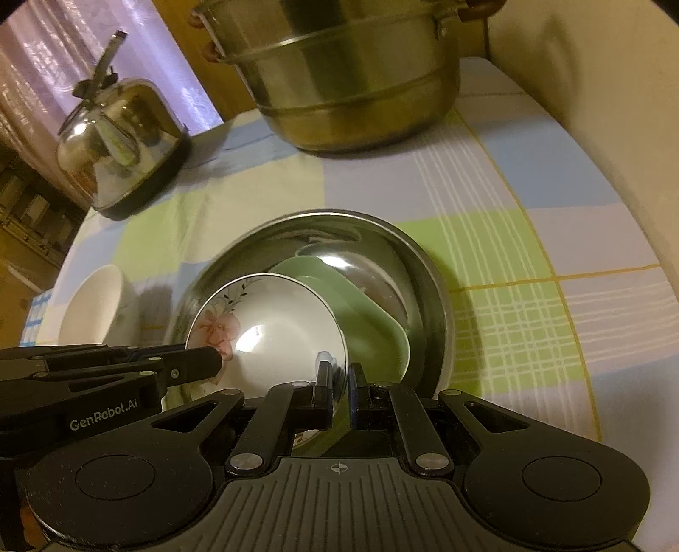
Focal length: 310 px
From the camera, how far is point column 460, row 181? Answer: The depth is 0.264 m.
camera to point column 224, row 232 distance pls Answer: Roughly 0.325 m.
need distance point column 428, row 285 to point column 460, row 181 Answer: Around 0.139 m, point to point.
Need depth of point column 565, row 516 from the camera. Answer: 0.034 m, roughly.
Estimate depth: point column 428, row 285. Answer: Estimated at 0.184 m.
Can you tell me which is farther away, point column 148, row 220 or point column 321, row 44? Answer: That's point column 148, row 220.
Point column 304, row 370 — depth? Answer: I'd say 0.164 m.
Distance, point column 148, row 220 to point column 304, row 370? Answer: It's about 0.390 m.
